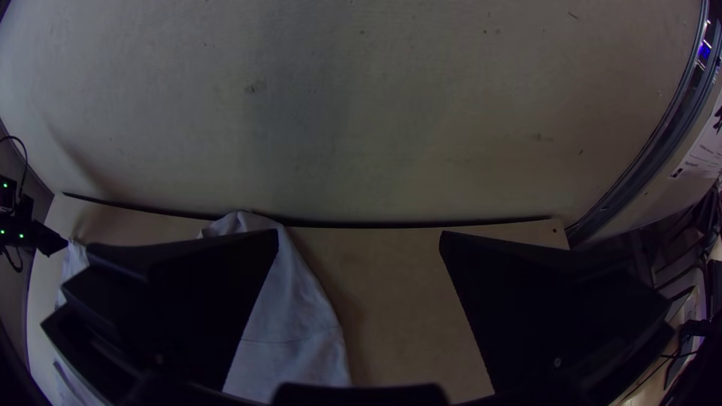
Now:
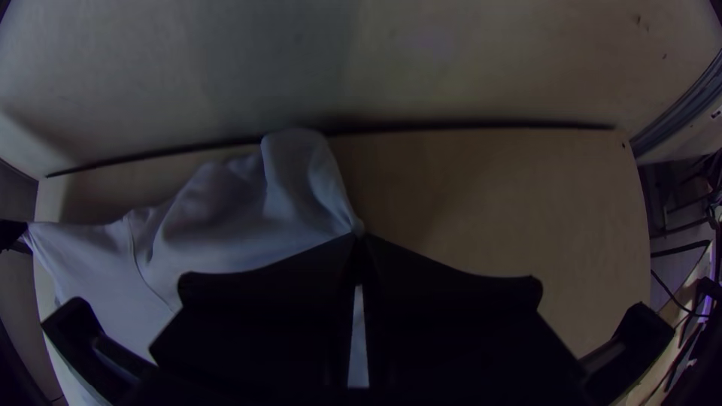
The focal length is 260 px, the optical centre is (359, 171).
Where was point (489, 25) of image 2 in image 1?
[413, 165]
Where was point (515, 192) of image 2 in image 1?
[440, 269]
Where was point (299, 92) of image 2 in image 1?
[299, 196]
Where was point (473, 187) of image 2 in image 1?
[408, 265]
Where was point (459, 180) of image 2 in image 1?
[398, 260]
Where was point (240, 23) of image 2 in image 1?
[268, 155]
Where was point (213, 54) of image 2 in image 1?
[249, 166]
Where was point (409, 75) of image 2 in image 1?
[366, 193]
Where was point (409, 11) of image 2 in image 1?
[362, 160]
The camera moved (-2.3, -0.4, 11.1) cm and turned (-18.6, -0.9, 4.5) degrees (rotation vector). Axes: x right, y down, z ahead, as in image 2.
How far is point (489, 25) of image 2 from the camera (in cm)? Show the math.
In image 1: (413, 165)
Lens distortion: too large to triangulate
Estimated depth: about 11.7 cm
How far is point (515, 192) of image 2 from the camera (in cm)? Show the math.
In image 1: (440, 269)
Lens distortion: too large to triangulate
Estimated depth: about 18.0 cm
